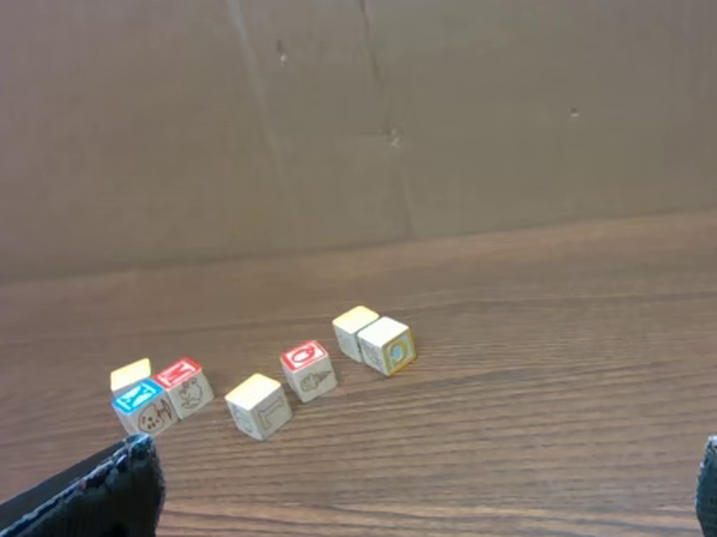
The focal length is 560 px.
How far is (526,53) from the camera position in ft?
1.752

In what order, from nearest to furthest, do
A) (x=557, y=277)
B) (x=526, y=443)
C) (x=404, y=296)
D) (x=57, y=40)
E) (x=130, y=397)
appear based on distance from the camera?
(x=526, y=443)
(x=130, y=397)
(x=557, y=277)
(x=404, y=296)
(x=57, y=40)

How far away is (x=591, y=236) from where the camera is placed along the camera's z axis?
560 mm

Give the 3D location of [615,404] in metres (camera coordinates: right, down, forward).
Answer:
(0.167, 0.089, 0.344)

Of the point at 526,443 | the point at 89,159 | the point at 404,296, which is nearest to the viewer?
the point at 526,443

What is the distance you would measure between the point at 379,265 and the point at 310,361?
217 millimetres

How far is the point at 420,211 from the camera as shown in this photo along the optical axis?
2.119ft

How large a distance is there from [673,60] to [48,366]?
0.690m

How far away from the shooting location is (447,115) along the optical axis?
1.919 ft

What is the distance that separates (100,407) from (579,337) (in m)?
0.405

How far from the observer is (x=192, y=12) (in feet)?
2.013

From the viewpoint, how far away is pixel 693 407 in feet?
1.058

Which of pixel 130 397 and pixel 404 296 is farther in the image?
pixel 404 296

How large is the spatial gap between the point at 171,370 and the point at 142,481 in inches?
15.13

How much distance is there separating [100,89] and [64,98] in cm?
5.6

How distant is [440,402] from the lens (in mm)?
391

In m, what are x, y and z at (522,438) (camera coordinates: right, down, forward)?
(0.104, 0.107, 0.341)

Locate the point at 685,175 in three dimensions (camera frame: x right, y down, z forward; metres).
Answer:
(0.342, -0.098, 0.541)

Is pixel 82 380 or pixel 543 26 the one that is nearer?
pixel 543 26

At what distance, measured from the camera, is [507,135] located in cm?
57.7

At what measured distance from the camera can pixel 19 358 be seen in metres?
0.635

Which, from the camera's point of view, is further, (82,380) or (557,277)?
(82,380)

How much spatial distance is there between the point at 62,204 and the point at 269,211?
30.7 centimetres
